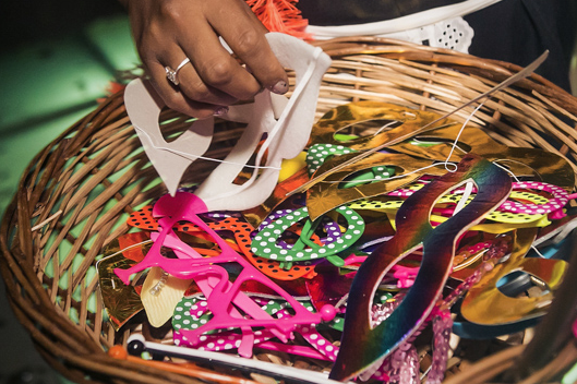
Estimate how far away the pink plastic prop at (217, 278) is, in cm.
55.1
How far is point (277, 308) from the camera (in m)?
0.521
